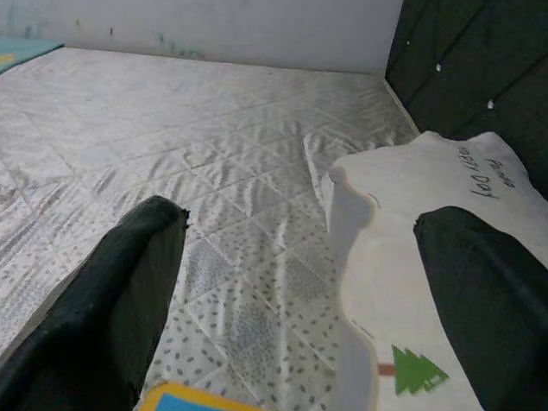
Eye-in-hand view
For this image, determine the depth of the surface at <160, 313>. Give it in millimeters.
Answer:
Roughly 85 mm.
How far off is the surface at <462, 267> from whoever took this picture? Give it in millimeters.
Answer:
Roughly 81 mm.
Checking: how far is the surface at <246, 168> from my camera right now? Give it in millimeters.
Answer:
Roughly 749 mm.
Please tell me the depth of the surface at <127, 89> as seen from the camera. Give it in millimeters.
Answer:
Roughly 1025 mm.
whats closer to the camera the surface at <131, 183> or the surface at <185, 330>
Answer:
The surface at <185, 330>.
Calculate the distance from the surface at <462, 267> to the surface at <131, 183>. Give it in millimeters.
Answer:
Roughly 674 mm.
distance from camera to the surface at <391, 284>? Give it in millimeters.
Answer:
Roughly 372 mm.
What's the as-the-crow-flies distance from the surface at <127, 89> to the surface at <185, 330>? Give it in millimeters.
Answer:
Roughly 824 mm.
